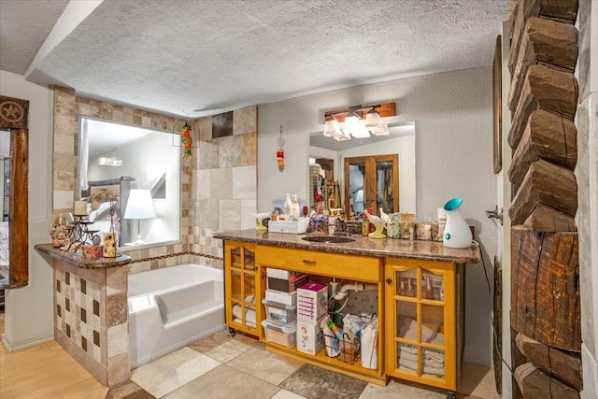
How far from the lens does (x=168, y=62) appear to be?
6.91 feet

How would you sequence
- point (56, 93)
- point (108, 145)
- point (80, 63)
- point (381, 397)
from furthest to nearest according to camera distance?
point (108, 145) → point (56, 93) → point (80, 63) → point (381, 397)

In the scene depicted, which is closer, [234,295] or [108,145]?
[234,295]

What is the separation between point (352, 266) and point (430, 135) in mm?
1176

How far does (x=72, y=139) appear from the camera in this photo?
266 cm

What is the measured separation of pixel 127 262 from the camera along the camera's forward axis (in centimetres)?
193

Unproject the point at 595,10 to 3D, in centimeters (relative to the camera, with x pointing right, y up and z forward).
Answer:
(50, 32, 51)

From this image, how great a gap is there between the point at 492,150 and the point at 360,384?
5.73 feet

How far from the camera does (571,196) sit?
0.61 metres

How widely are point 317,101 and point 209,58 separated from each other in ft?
3.38

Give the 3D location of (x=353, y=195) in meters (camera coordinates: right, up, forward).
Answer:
(0.46, 0.03, 2.55)

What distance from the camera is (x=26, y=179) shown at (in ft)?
7.92

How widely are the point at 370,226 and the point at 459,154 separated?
0.83m

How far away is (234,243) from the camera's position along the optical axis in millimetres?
2523

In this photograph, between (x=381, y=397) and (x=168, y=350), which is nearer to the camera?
(x=381, y=397)

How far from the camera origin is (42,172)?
251 centimetres

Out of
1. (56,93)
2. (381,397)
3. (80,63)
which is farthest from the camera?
(56,93)

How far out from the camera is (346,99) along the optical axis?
261cm

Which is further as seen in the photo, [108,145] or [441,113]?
[108,145]

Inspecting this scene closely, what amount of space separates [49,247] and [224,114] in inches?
79.0

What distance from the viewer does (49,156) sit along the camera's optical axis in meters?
2.54

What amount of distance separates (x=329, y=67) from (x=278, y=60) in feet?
1.22

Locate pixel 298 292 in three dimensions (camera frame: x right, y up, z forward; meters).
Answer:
(0.00, -0.65, 2.13)
